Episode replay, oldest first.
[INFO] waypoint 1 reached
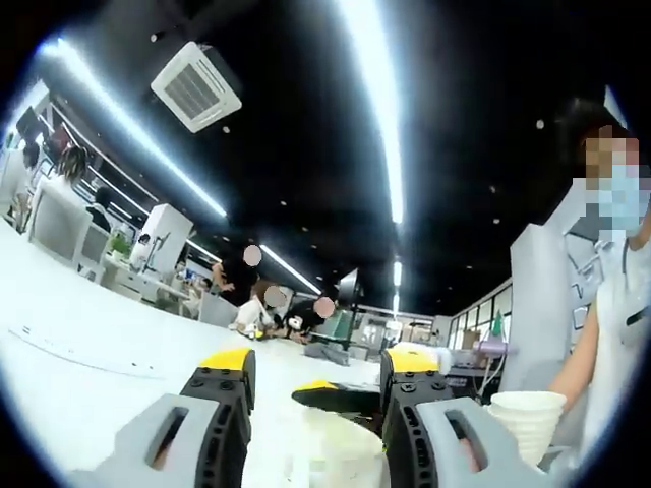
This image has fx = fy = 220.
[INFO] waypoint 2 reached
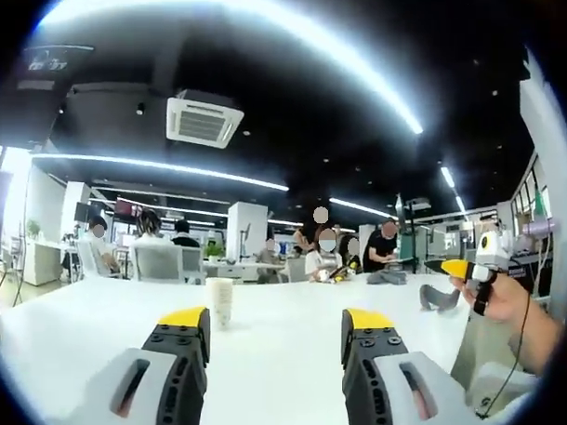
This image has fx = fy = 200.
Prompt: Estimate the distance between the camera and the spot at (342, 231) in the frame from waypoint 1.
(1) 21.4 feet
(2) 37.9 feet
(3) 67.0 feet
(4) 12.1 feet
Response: (4)

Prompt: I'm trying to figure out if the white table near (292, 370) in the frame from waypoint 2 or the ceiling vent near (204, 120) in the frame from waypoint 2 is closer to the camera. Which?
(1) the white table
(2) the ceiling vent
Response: (1)

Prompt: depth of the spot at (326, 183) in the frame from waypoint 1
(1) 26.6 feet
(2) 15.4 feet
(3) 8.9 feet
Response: (3)

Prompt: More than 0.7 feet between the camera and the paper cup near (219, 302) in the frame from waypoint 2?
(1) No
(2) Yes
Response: (2)

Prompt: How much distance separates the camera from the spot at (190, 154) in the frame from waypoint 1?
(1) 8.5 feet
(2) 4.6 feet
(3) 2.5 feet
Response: (1)

